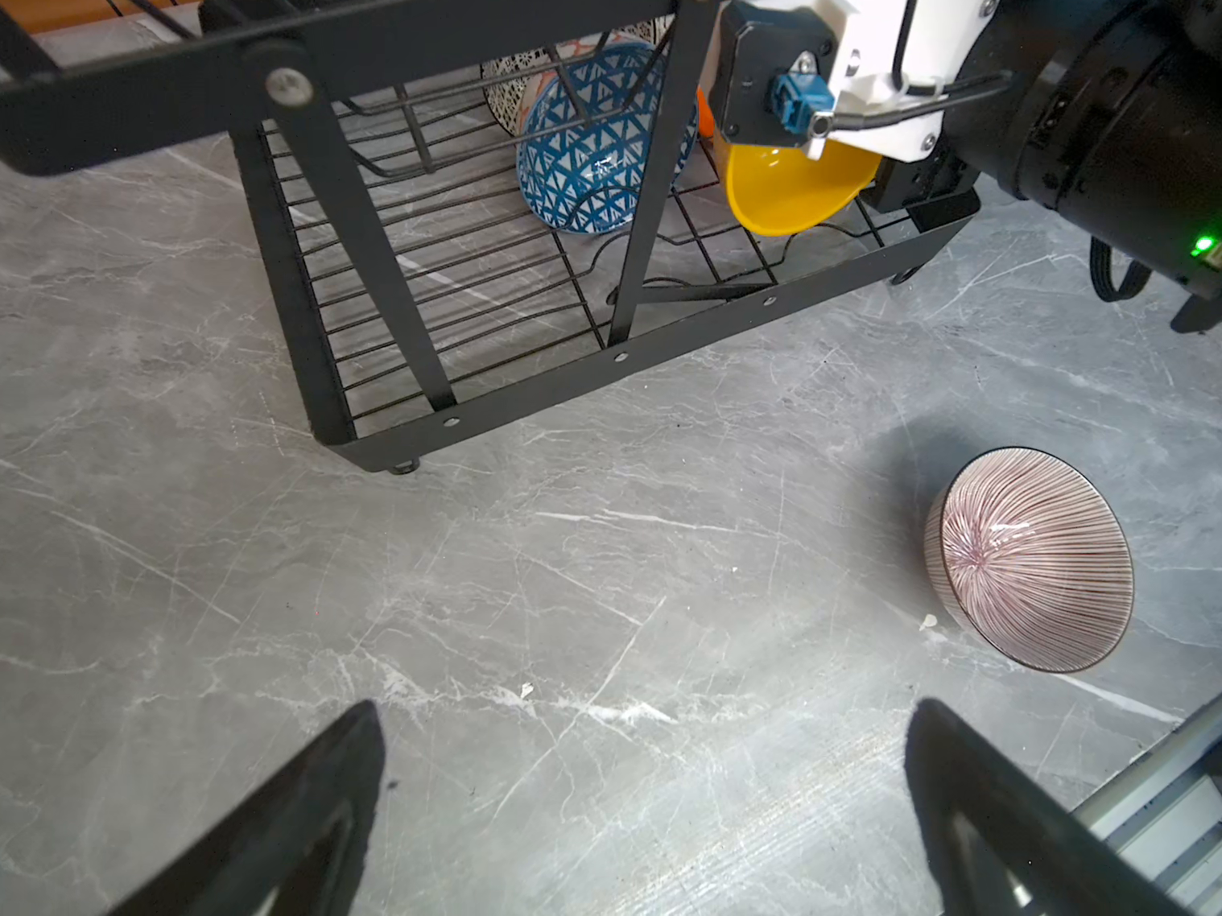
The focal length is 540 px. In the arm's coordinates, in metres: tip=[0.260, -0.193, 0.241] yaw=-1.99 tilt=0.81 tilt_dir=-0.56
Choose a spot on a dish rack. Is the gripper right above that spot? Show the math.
Dish rack: at (456, 317)
Where the gripper would land: (596, 657)
Offset right in the image ≈ -0.097 m
Offset up in the image ≈ 0.195 m
Image right, in the arm's axes = (cos(yaw), sin(yaw)) = (cos(-1.99), sin(-1.99)) = (-0.407, -0.913)
Image up, in the arm's axes = (-sin(yaw), cos(yaw)) = (0.913, -0.407)
Move = offset right × image right + offset up × image up = -0.097 × (-0.407, -0.913) + 0.195 × (0.913, -0.407) = (0.218, 0.009) m
Goal = tip + move = (0.260, -0.193) + (0.218, 0.009) = (0.478, -0.184) m
Distance to move = √(0.218² + 0.009²) = 0.218 m
Lined up (within 0.02 m)? 0.218 ≥ 0.02, so no
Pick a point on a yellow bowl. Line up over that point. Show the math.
Yellow bowl: at (789, 193)
Where the gripper would land: (596, 657)
Offset right in the image ≈ 0.098 m
Offset up in the image ≈ 0.231 m
Image right, in the arm's axes = (cos(yaw), sin(yaw)) = (cos(-1.99), sin(-1.99)) = (-0.407, -0.913)
Image up, in the arm's axes = (-sin(yaw), cos(yaw)) = (0.913, -0.407)
Move = offset right × image right + offset up × image up = 0.098 × (-0.407, -0.913) + 0.231 × (0.913, -0.407) = (0.171, -0.183) m
Goal = tip + move = (0.260, -0.193) + (0.171, -0.183) = (0.431, -0.376) m
Distance to move = √(0.171² + (-0.183)²) = 0.250 m
Already lined up (within 0.02 m)? 0.250 ≥ 0.02, so no
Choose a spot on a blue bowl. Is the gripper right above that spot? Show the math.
Blue bowl: at (580, 166)
Where the gripper would land: (596, 657)
Offset right in the image ≈ -0.020 m
Offset up in the image ≈ 0.295 m
Image right, in the arm's axes = (cos(yaw), sin(yaw)) = (cos(-1.99), sin(-1.99)) = (-0.407, -0.913)
Image up, in the arm's axes = (-sin(yaw), cos(yaw)) = (0.913, -0.407)
Move = offset right × image right + offset up × image up = -0.020 × (-0.407, -0.913) + 0.295 × (0.913, -0.407) = (0.277, -0.102) m
Goal = tip + move = (0.260, -0.193) + (0.277, -0.102) = (0.537, -0.295) m
Distance to move = √(0.277² + (-0.102)²) = 0.295 m
Lined up (within 0.02 m)? 0.295 ≥ 0.02, so no
